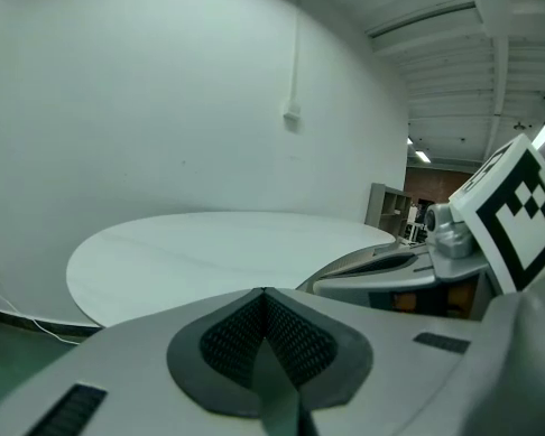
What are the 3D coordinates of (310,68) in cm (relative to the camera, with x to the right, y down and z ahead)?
(25.8, -94.7, 84.4)

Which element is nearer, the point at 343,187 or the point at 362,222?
the point at 343,187

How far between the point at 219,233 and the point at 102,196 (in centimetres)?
56.0

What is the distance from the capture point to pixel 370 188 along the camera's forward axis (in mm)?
1454

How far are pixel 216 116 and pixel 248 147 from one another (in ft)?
0.705

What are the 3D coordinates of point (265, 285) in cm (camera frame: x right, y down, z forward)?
(-1.2, 12.3, 29.9)

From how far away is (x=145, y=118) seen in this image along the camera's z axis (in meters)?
0.524

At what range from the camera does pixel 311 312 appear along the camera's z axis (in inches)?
3.02

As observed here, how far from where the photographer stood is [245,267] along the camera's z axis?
0.348 meters

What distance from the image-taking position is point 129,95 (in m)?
0.458

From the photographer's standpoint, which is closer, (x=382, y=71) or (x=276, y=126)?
(x=276, y=126)

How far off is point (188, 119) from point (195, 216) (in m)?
0.435

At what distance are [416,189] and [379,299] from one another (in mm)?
6809

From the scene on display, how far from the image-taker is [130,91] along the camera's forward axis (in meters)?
0.454

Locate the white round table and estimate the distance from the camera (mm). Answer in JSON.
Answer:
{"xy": [225, 251], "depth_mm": 403}

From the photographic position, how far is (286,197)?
3.231 feet

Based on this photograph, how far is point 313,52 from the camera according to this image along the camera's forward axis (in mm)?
822

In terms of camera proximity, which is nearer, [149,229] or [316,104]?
[149,229]
